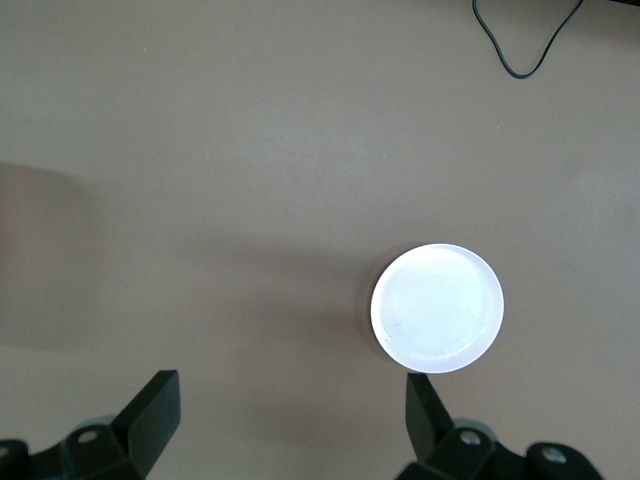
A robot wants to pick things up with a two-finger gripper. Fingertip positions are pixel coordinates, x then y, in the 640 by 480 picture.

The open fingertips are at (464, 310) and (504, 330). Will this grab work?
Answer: Yes

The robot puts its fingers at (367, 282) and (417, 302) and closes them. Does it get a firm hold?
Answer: Yes

